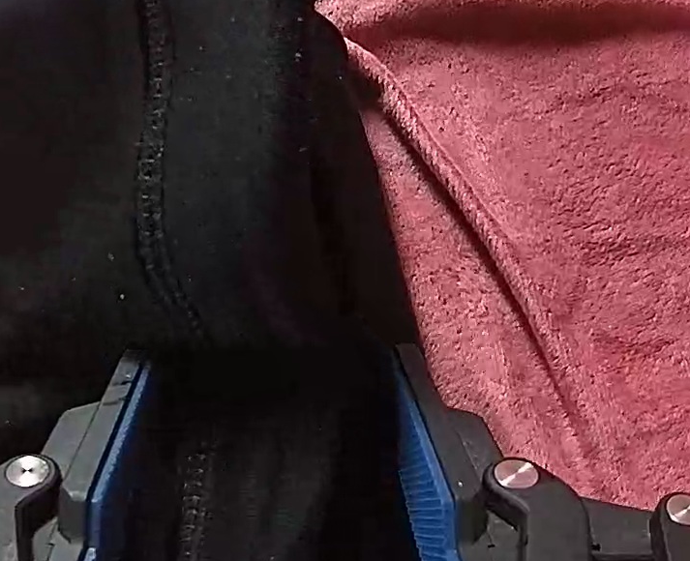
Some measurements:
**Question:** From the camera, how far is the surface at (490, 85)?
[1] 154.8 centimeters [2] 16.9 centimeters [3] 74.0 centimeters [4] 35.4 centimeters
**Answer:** 2

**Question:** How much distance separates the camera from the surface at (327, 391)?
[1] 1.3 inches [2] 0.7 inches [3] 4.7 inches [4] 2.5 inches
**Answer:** 3

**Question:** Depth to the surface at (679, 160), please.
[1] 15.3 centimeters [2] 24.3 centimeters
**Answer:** 1

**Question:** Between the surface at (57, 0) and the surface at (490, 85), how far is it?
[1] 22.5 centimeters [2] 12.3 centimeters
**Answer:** 2

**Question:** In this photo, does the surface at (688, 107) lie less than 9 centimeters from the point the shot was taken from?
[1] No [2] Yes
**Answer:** 1

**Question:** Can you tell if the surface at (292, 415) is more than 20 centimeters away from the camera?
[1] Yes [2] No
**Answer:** 2

